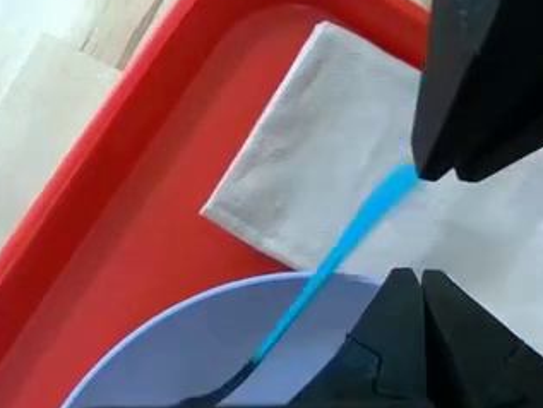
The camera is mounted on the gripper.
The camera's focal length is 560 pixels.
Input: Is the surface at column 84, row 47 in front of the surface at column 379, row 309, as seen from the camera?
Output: No.
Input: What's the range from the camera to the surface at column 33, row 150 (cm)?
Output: 30.5
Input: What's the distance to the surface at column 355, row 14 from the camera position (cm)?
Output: 28.8
